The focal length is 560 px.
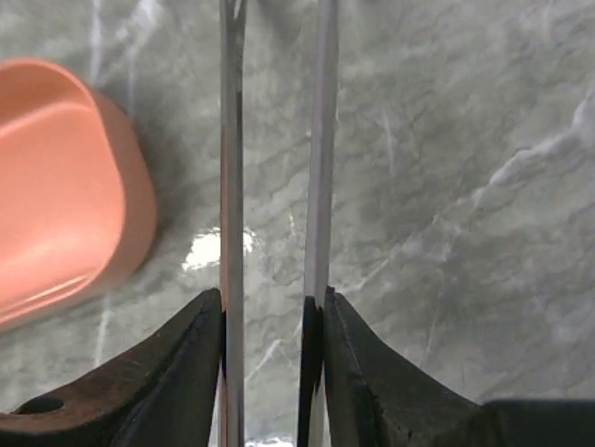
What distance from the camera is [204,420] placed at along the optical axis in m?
0.12

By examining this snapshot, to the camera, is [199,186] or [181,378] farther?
[199,186]

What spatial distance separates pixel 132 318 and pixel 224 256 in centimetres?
5.3

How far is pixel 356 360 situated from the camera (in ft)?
0.31

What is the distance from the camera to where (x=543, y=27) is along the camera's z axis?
0.786 ft

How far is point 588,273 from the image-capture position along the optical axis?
230 mm

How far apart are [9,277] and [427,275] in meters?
0.20

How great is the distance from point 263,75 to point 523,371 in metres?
0.17

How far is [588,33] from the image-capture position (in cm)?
23.7

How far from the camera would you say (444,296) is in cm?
23.8

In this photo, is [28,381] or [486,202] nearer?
[486,202]

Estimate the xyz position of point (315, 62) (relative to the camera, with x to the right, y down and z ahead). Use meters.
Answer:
(0.008, -0.072, 0.252)

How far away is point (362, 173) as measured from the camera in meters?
0.25

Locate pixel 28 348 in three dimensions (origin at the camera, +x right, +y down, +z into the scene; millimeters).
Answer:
(-130, 60, 264)

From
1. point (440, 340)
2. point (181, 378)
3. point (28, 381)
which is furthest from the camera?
point (28, 381)

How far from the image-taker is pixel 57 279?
0.26 m

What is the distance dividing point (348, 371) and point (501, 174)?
17.2 centimetres

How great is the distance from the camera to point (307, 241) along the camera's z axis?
24.7 centimetres

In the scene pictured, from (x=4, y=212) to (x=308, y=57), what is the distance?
6.43 inches

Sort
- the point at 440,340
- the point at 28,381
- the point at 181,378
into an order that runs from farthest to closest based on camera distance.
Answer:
the point at 28,381 > the point at 440,340 > the point at 181,378

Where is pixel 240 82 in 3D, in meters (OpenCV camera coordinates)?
(-0.026, -0.065, 0.257)

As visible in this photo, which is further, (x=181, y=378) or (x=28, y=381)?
(x=28, y=381)

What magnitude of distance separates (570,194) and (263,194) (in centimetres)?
13.1
